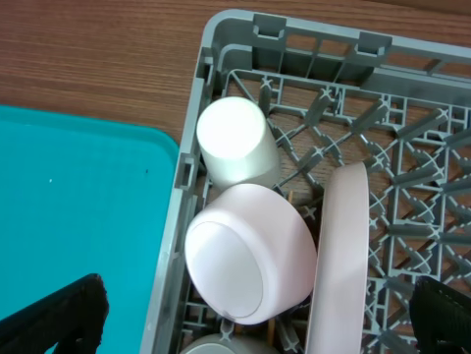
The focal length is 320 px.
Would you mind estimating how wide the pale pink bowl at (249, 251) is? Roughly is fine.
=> 4 inches
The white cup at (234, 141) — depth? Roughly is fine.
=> 10 inches
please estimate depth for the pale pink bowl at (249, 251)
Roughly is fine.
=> 9 inches
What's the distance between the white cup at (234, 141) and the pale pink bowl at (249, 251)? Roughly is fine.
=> 3 inches
